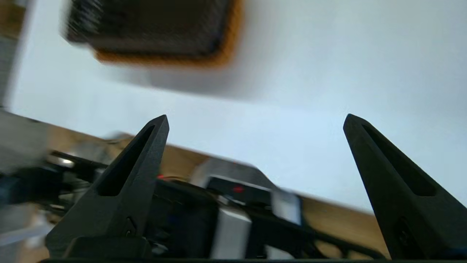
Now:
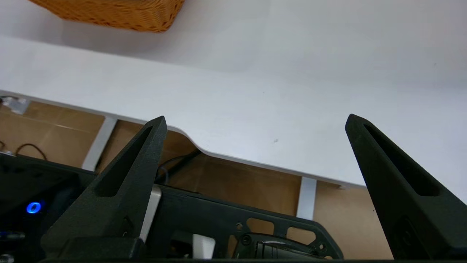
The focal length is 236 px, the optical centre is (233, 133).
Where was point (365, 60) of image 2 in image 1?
[449, 80]
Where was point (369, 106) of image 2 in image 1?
[446, 139]
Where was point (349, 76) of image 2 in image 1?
[425, 103]
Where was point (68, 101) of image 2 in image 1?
hidden
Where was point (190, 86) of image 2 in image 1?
[262, 123]
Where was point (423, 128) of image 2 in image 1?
out of view
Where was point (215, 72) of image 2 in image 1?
[283, 108]
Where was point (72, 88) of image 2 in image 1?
hidden
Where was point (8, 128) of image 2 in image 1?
hidden
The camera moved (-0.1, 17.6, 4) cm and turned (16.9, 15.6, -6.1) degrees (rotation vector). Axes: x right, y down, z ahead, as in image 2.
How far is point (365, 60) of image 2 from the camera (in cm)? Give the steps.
In image 1: (449, 80)
Lens distortion: small
With the camera's turn undone = (449, 80) rotated by (-16.9, -15.6, 6.1) degrees = (352, 170)
Parallax in y = 170 - 60 = 110 px
Pixels from centre = 170 - 133 = 37 px
Depth = (focal length × move down - pixels from centre × move ahead) / parallax = (236 × 17.6 - 37 × 4) / 110 = (4153.6 - 148) / 110 = 4005.6 / 110 = 36.4 cm
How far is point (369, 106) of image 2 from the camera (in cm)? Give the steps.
In image 1: (446, 139)
Lens distortion: small
With the camera's turn undone = (446, 139) rotated by (-16.9, -15.6, 6.1) degrees = (354, 221)
Parallax in y = 221 - 106 = 115 px
Pixels from centre = 221 - 133 = 88 px
Depth = (focal length × move down - pixels from centre × move ahead) / parallax = (236 × 17.6 - 88 × 4) / 115 = (4153.6 - 352) / 115 = 3801.6 / 115 = 33.1 cm
